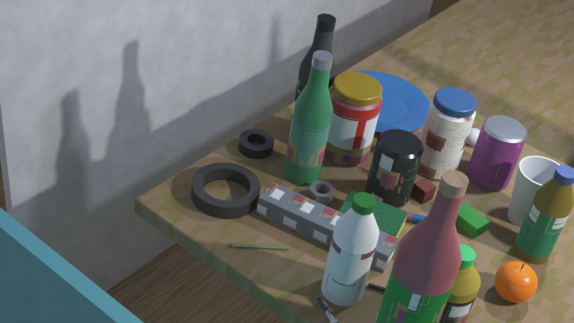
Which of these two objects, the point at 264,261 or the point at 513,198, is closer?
the point at 264,261

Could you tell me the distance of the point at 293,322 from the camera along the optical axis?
111.7 cm

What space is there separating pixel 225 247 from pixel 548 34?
3.395ft

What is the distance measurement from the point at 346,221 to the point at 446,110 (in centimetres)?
33.2

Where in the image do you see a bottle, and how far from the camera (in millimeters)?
(351, 252), 1061 millimeters

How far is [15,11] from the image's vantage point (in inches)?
50.87

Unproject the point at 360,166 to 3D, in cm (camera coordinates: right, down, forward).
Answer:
(12.6, 0.9, 137.4)

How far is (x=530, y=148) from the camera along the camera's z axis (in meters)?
1.481

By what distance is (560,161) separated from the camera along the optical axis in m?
1.462

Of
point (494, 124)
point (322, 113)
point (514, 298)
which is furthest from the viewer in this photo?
point (494, 124)

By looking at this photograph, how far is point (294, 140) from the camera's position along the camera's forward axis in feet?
4.163

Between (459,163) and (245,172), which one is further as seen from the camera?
(459,163)

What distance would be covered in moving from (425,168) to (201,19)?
0.611 meters

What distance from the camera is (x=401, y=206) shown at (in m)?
1.300

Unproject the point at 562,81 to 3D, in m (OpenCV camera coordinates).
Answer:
(0.575, -0.166, 1.683)

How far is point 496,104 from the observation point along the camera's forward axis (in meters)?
1.583

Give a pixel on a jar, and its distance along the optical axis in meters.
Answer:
(446, 131), 1.304 meters

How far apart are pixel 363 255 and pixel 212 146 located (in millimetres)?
963

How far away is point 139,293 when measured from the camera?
1.916m
